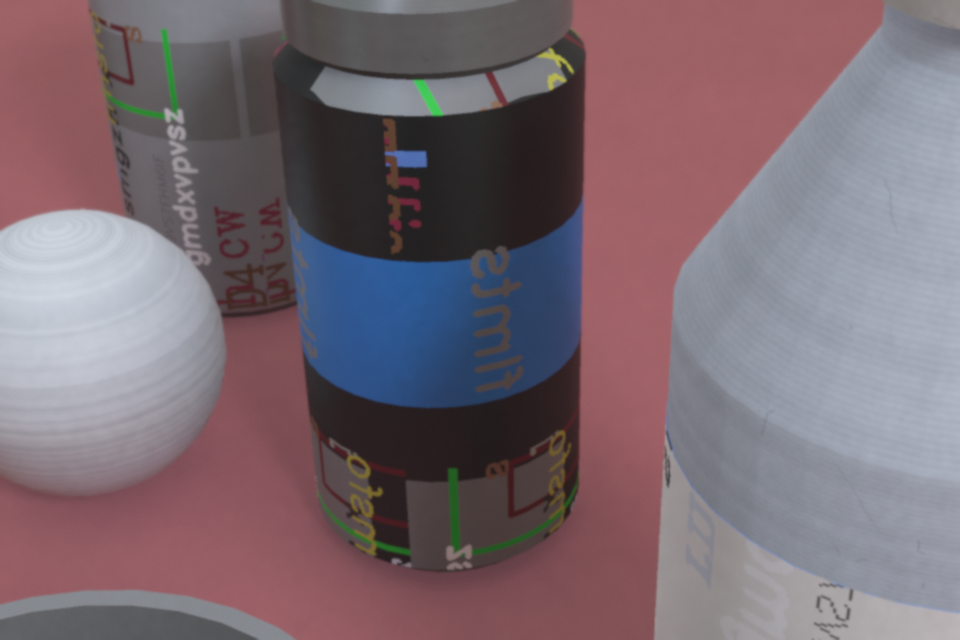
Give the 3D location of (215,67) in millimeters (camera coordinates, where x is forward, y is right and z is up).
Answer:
(372, -68, 65)

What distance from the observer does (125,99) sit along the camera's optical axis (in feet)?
1.263

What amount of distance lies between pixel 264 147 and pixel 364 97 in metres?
0.132

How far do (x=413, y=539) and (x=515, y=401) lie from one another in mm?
40

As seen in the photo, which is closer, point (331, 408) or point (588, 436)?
point (331, 408)

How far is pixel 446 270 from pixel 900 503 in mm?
135

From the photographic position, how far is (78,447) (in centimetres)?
31.4

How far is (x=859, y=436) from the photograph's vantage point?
0.153 m

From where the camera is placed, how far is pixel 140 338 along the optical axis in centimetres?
31.4

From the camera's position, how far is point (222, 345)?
340 millimetres

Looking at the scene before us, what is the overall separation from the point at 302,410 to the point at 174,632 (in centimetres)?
18.1

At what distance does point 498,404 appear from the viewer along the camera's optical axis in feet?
0.964

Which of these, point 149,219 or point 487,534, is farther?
point 149,219

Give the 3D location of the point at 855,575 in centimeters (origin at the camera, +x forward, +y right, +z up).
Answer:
(16.0, 4.1, -2.8)

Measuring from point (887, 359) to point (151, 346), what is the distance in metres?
0.199

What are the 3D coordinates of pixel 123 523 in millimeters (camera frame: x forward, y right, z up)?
(339, -83, -48)

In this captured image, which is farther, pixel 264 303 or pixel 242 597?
pixel 264 303

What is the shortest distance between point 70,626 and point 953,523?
11.6 centimetres

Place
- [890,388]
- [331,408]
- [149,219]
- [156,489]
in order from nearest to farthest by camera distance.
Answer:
[890,388]
[331,408]
[156,489]
[149,219]

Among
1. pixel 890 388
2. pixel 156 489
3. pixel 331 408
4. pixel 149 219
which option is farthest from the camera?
pixel 149 219

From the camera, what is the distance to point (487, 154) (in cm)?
26.4

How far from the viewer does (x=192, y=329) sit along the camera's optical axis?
32.4 cm

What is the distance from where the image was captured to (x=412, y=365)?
28.6 cm
